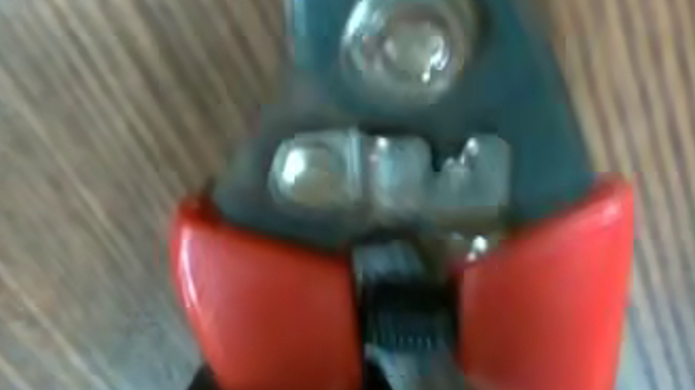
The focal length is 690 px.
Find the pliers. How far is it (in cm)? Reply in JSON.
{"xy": [410, 227], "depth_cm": 7.9}
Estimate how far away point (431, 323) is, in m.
0.081
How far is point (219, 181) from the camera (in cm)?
8.4
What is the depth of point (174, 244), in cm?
8.0
